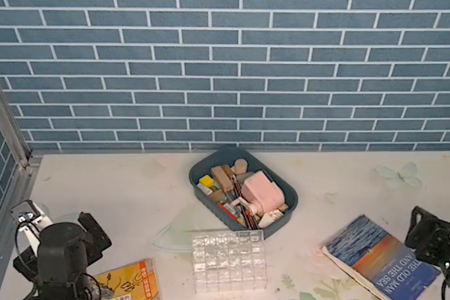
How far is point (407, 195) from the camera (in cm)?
118.0
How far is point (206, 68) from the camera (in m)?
1.072
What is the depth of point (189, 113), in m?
1.179
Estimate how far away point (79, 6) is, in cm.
96.7
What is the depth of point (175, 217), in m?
1.106
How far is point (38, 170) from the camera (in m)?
1.204
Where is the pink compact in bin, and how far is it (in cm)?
(258, 189), 106.8 cm
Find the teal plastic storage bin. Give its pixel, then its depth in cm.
(237, 186), 111.7 cm
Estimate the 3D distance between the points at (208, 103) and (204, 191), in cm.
21.3
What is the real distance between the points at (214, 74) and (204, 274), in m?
0.446
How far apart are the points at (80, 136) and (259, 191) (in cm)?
50.3
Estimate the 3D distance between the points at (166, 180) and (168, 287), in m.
0.295
